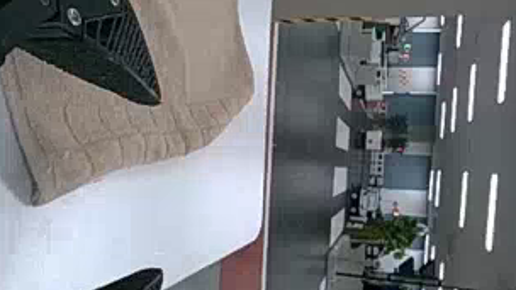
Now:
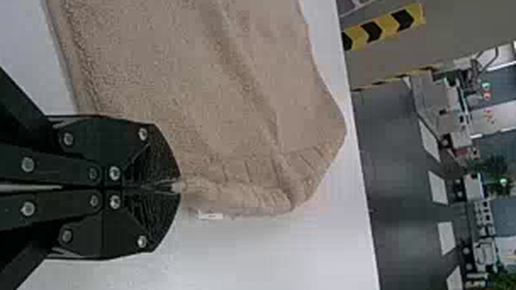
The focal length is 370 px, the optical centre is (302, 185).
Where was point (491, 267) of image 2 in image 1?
[371, 213]
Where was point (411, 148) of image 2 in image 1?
[327, 91]
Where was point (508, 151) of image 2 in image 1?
[411, 113]
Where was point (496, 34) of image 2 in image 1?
[419, 5]
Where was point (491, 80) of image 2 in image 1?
[413, 42]
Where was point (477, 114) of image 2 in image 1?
[394, 72]
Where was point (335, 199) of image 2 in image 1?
[238, 144]
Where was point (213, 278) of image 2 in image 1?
[122, 202]
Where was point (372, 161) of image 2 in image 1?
[286, 98]
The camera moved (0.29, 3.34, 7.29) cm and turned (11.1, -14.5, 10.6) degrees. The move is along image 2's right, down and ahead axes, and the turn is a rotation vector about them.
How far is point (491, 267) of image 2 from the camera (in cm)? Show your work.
Same point in image 1: (371, 213)
Lens distortion: small
Without the rotation = (371, 213) rotated by (-11.1, 14.5, -10.6) degrees = (491, 268)
Parallax in y = 268 - 267 = 1 px, too small to triangulate
Depth ≈ 849.6 cm
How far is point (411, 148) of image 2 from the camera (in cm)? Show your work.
Same point in image 1: (327, 91)
Lens distortion: small
Without the rotation = (327, 91) rotated by (-11.1, 14.5, -10.6) degrees = (410, 150)
Parallax in y = 150 - 148 = 2 px, too small to triangulate
Depth ≈ 550.4 cm
